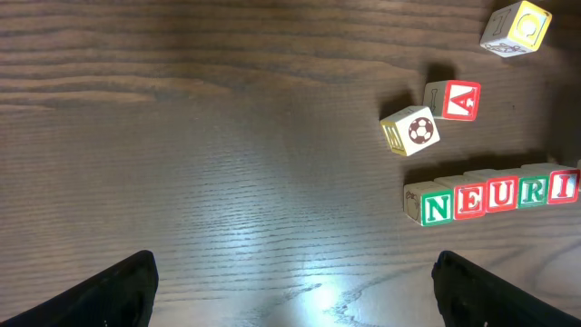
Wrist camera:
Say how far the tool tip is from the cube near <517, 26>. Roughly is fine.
roughly 10 in
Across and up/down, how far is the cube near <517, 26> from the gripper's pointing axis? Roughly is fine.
right by 7 in and up by 3 in
